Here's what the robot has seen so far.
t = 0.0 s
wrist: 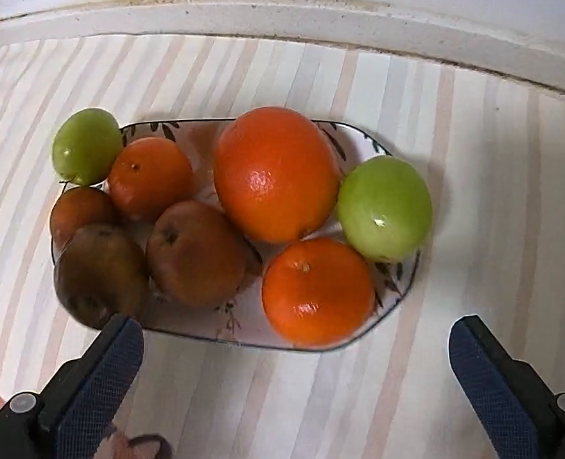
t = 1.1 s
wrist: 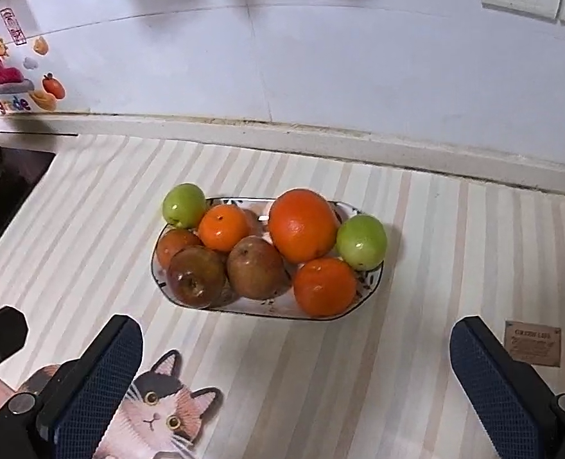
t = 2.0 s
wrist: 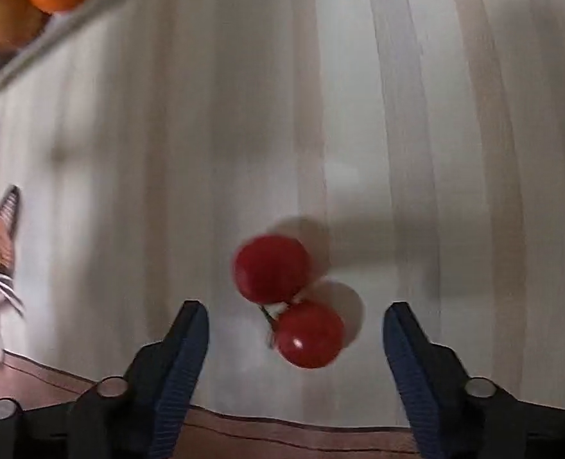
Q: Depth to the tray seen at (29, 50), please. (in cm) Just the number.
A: 22.8
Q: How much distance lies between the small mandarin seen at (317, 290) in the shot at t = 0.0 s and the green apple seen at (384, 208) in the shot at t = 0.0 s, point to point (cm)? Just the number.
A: 5.6
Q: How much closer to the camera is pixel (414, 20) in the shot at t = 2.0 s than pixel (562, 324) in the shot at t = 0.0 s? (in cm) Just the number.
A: 7.7
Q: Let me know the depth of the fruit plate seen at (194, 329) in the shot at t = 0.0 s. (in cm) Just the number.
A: 24.6
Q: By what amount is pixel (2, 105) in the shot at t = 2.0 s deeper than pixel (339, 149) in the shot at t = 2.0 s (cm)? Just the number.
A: 10.0
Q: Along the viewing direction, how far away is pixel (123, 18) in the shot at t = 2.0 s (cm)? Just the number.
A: 21.2
